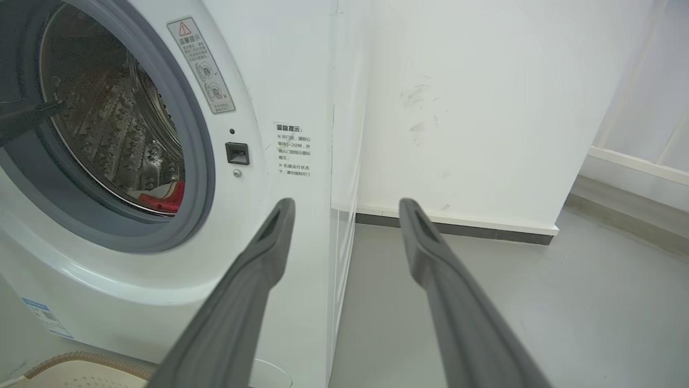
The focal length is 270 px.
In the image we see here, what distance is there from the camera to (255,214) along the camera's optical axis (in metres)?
0.299

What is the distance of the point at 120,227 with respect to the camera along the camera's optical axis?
1.275 feet

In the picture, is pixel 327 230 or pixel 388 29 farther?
pixel 388 29

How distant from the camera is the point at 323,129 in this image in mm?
226

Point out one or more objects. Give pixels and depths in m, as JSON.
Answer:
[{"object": "scuffed white wall", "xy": [458, 108], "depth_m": 0.771}]

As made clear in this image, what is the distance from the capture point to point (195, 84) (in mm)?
243

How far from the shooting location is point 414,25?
2.287ft

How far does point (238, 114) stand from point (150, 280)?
0.321m

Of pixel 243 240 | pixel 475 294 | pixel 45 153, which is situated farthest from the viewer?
pixel 45 153

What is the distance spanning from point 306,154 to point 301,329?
0.261 metres

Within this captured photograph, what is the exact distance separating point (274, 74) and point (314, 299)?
10.24 inches

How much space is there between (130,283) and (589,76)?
112.7cm

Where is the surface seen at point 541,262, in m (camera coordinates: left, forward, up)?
(-0.653, 0.852, -0.234)

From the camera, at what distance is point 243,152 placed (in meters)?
0.269

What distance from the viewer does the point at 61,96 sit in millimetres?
426

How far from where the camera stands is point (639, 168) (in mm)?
1101

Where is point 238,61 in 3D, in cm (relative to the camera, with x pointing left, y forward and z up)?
(8.3, 20.9, 10.2)

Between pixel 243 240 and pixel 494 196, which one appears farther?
pixel 494 196
